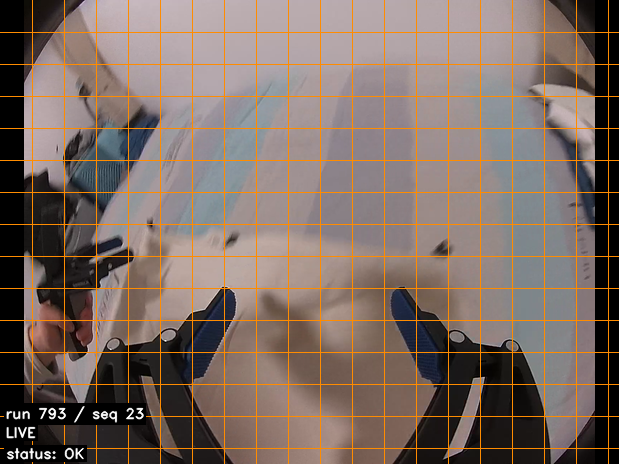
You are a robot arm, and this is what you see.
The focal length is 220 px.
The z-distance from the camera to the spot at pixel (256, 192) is 0.362 m.
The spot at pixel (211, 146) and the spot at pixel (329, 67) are 0.402 m apart.
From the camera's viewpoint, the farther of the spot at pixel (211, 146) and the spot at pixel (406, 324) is the spot at pixel (211, 146).
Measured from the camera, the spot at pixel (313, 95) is 0.450 m away.
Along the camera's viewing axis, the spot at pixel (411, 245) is 0.239 m out.
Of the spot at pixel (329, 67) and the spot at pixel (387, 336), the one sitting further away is the spot at pixel (329, 67).
